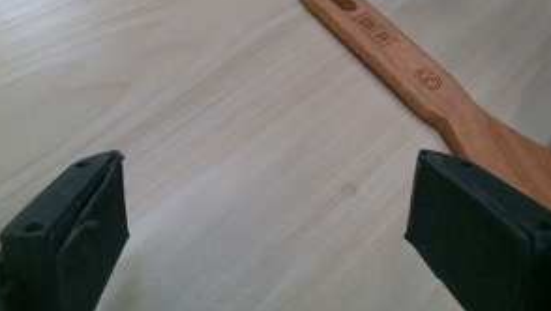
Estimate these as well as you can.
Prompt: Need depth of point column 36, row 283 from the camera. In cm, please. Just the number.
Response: 6.1

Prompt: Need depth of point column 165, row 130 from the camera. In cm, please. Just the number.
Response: 14.8

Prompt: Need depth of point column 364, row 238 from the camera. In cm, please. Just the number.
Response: 14.6

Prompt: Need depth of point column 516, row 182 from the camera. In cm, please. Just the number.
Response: 16.7

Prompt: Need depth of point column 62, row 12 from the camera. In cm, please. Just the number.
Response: 16.6

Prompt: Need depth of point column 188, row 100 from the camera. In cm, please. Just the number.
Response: 15.7

